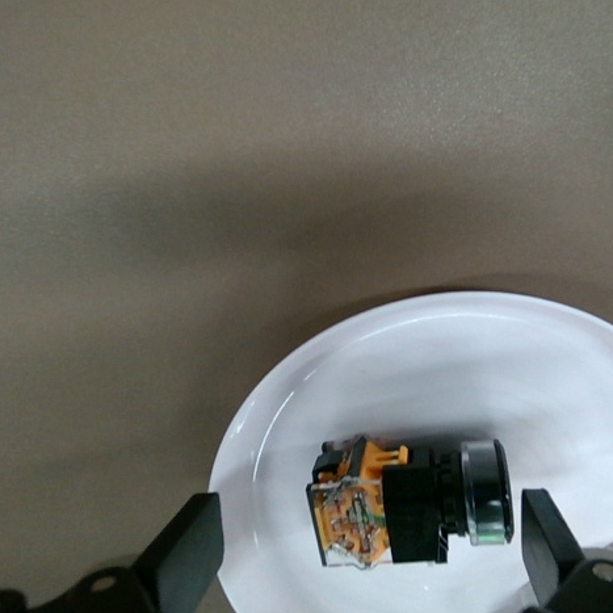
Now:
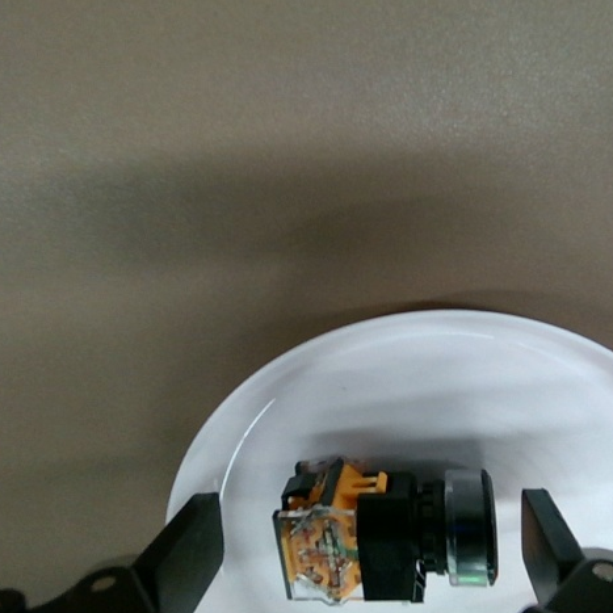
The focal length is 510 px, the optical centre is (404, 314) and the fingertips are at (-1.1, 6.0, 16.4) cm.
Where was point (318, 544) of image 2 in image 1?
[348, 513]
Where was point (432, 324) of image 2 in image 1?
[443, 307]
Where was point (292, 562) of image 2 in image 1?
[325, 531]
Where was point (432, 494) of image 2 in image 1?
[450, 463]
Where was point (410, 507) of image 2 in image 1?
[430, 476]
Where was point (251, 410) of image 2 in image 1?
[279, 395]
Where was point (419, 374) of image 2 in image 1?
[433, 354]
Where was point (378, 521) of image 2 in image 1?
[402, 490]
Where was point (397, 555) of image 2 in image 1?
[421, 520]
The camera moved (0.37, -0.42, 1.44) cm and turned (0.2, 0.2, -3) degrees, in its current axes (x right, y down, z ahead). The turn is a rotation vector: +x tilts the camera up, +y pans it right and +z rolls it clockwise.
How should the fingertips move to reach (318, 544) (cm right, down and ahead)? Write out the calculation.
Same point in image 1: (348, 513)
Lens distortion: small
Corrected for the turn = (348, 513) rotated by (-0.2, -0.2, 3) degrees = (336, 512)
Disparity in y = 512 - 544 = -32 px
Pixels from centre = 512 - 314 = 198 px
Depth = (focal length × move down - pixels from centre × move ahead) / disparity = (510 × (-0.42) - 198 × 1.44) / (-32) = (-214.2 - 285.12) / (-32) = -499.32 / (-32) = 15.6 cm
Right of the camera = (x - centre x) × depth / focal length = (318 - 404) × 15.6 / 510 = -2.6 cm
Down from the camera = (y - centre y) × depth / focal length = (544 - 314) × 15.6 / 510 = 7.0 cm
From the fingertips = (right, down, depth) - fingertips = (-2.6, 7.0, 15.6) - (-1.1, 6.0, 16.4) = (-1.5, 1.0, -0.8) cm
Would closing now pinch that exact spot? yes
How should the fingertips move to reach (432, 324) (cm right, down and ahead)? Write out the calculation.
Same point in image 1: (443, 307)
Lens distortion: small
Corrected for the turn = (443, 307) rotated by (-0.2, -0.2, 3) degrees = (441, 311)
Disparity in y = 311 - 324 = -13 px
Pixels from centre = 311 - 314 = -3 px
Depth = (focal length × move down - pixels from centre × move ahead) / disparity = (510 × (-0.42) - (-3) × 1.44) / (-13) = (-214.2 - (-4.32)) / (-13) = -209.88 / (-13) = 16.1 cm
Right of the camera = (x - centre x) × depth / focal length = (432 - 404) × 16.1 / 510 = 0.9 cm
Down from the camera = (y - centre y) × depth / focal length = (324 - 314) × 16.1 / 510 = 0.3 cm
From the fingertips = (right, down, depth) - fingertips = (0.9, 0.3, 16.1) - (-1.1, 6.0, 16.4) = (2.0, -5.7, -0.3) cm
Would closing now pinch that exact spot? no
